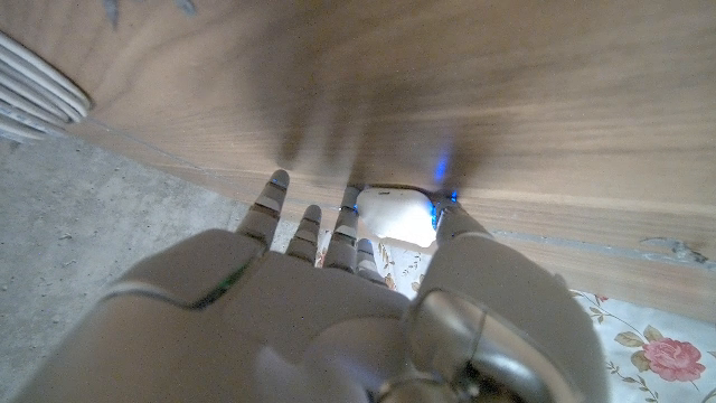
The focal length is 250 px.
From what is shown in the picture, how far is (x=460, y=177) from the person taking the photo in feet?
0.401

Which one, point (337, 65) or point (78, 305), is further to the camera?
point (78, 305)

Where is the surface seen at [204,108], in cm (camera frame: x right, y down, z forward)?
(-8.6, -5.1, 13.4)

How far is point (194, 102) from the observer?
13.3 centimetres

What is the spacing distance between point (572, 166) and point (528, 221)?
0.072m

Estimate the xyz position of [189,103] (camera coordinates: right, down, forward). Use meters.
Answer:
(-0.094, -0.053, 0.135)

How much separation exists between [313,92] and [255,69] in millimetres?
22

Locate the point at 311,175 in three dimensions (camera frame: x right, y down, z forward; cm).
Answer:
(-4.0, -2.5, 19.6)

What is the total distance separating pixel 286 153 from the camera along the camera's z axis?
0.166m

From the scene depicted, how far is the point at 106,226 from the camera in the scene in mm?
416

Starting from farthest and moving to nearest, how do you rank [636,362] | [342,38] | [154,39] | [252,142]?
[636,362], [252,142], [154,39], [342,38]

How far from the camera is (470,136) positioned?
3.50 inches

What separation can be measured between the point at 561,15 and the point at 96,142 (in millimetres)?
543

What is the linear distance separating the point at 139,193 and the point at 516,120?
22.83 inches

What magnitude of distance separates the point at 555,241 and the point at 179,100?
250 mm

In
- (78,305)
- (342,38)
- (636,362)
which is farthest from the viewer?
(78,305)

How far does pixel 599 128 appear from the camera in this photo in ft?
0.225

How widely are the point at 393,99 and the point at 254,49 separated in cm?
4.7

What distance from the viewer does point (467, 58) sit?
0.061 meters

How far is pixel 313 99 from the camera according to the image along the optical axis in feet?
0.317

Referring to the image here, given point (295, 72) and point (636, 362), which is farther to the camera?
point (636, 362)

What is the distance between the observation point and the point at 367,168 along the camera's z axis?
14.7 centimetres

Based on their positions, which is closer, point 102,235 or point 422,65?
point 422,65
